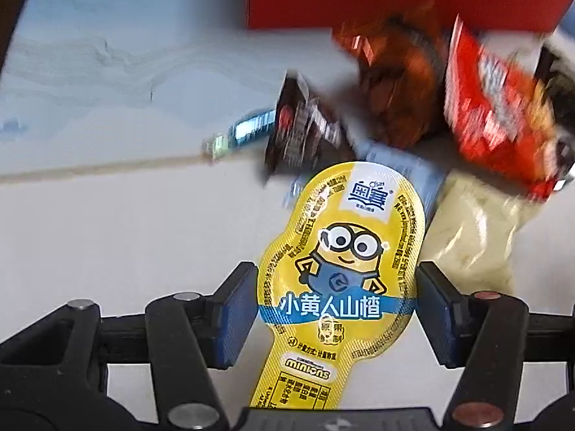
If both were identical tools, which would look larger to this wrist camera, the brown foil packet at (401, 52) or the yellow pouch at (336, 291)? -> the yellow pouch
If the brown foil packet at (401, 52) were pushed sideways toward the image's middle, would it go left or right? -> left
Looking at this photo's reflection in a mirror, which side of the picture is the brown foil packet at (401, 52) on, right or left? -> left
